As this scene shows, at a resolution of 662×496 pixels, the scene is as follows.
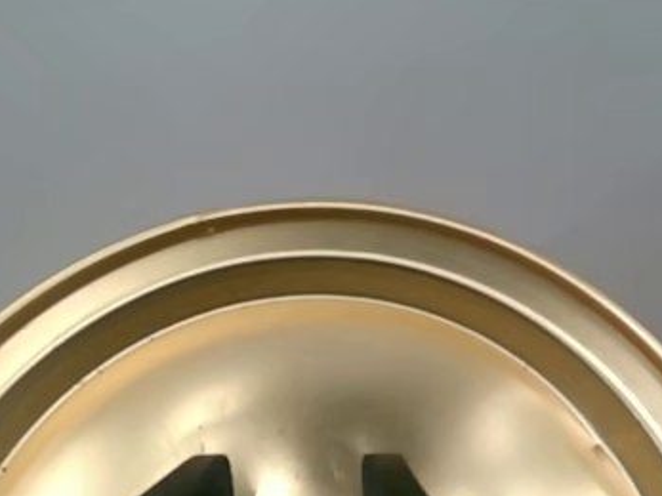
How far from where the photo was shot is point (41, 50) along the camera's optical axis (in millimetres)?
391

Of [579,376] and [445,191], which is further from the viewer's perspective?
[445,191]

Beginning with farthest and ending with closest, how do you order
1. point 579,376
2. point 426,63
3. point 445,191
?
point 445,191 → point 426,63 → point 579,376

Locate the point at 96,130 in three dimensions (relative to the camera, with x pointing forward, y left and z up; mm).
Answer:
(421, 128, 64)

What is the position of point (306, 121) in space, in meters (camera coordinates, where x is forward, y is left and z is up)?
(0.410, 0.013, 0.068)

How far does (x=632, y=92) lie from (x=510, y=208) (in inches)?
3.74

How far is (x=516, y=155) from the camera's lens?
41.7 centimetres

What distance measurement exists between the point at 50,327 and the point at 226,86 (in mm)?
267

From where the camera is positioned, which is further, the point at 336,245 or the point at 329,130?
the point at 329,130

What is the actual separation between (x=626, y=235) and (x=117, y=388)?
1.232 feet

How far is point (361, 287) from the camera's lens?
0.516ft

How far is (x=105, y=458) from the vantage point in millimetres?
147

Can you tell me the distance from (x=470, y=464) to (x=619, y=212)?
1.110 ft

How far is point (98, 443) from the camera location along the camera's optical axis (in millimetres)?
148

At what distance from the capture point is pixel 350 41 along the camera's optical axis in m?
0.379

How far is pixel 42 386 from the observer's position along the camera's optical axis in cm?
15.0

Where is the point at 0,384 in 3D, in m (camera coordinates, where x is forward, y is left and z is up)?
(0.145, 0.063, -0.026)

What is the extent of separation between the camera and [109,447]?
148mm

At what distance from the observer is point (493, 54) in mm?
379

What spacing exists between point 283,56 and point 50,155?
14.9 centimetres

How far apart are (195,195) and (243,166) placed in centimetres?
3.7

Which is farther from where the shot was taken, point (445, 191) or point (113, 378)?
point (445, 191)

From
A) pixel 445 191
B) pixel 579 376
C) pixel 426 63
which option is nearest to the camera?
pixel 579 376
